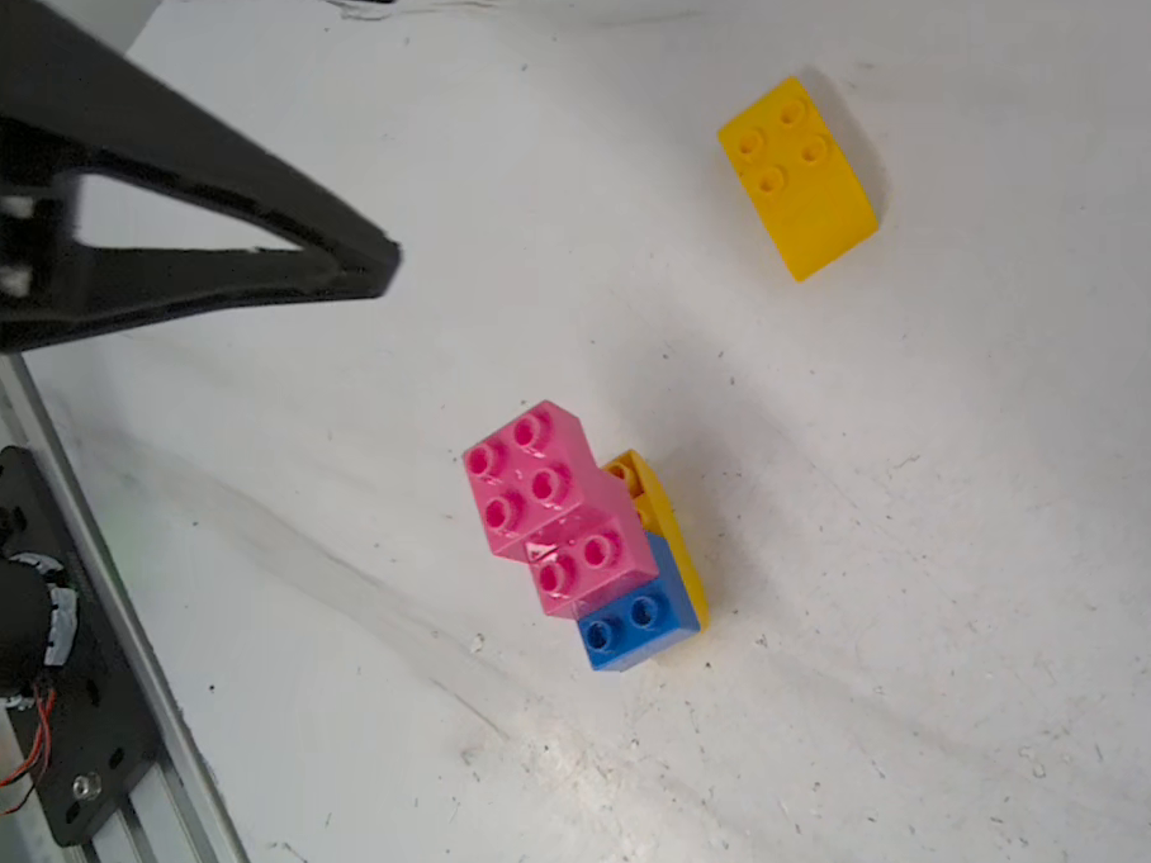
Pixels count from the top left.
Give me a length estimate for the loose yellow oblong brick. around 58 mm
